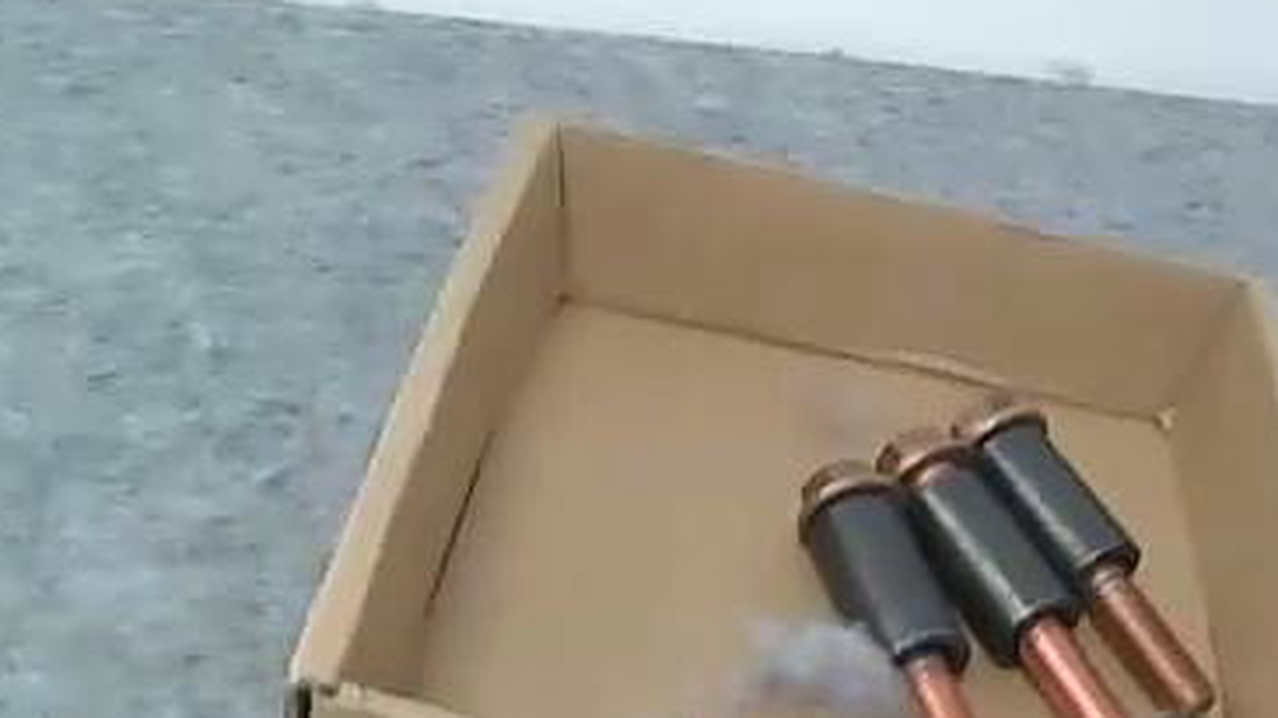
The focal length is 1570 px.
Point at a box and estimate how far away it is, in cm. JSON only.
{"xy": [674, 330], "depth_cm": 31.1}
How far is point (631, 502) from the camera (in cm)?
27.4
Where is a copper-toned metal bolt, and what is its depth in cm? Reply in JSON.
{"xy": [1006, 436], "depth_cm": 28.4}
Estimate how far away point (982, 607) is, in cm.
26.3
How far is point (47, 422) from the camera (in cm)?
26.8
